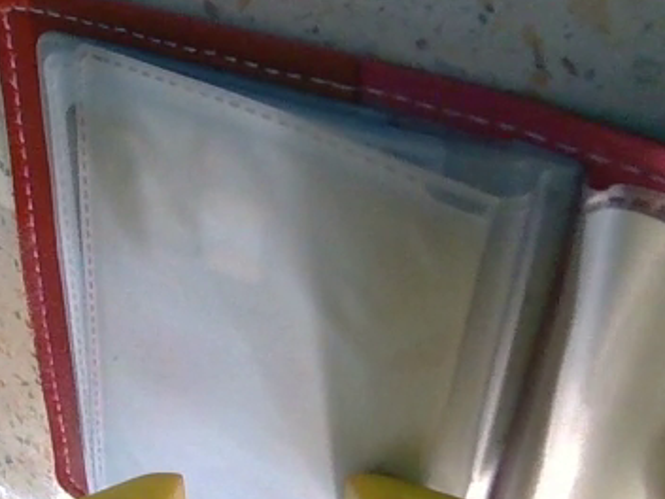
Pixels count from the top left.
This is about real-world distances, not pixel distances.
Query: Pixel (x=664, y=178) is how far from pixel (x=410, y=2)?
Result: 2.9 cm
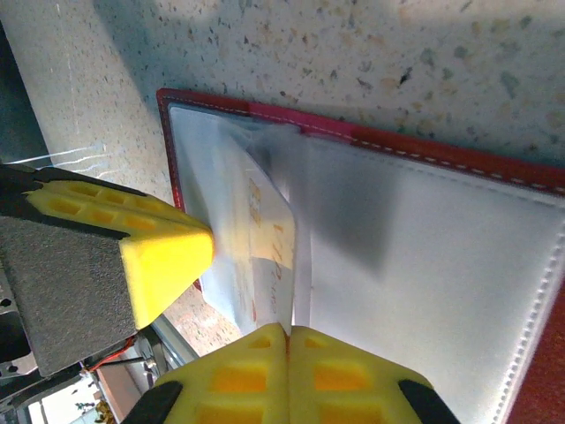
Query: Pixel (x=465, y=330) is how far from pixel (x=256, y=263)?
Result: 5.9 cm
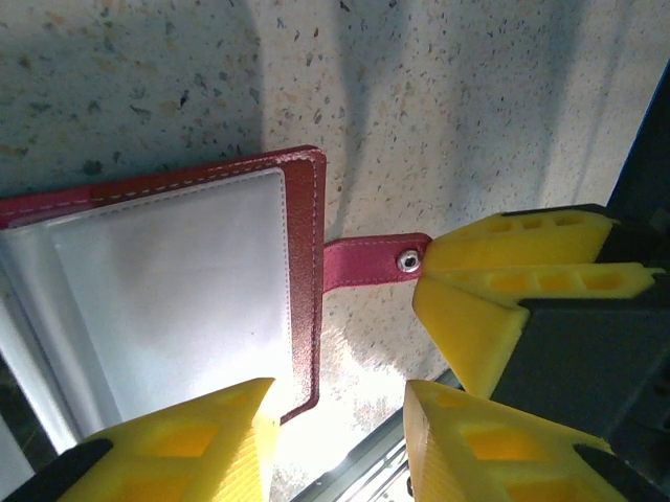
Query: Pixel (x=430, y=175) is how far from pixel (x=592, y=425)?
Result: 11.0 cm
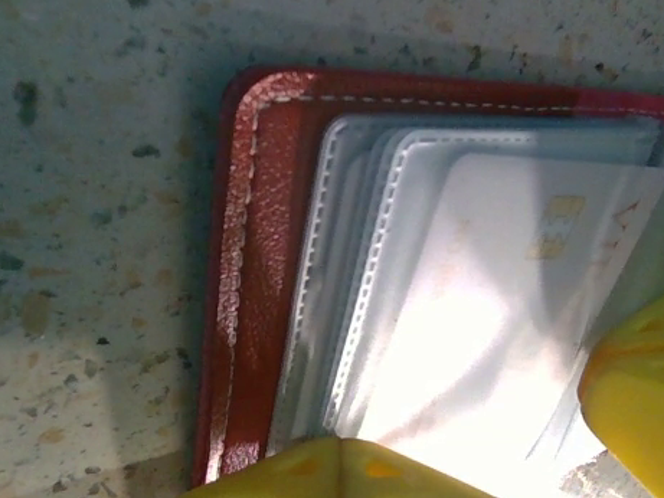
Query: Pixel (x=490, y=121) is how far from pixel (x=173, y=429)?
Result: 6.5 cm
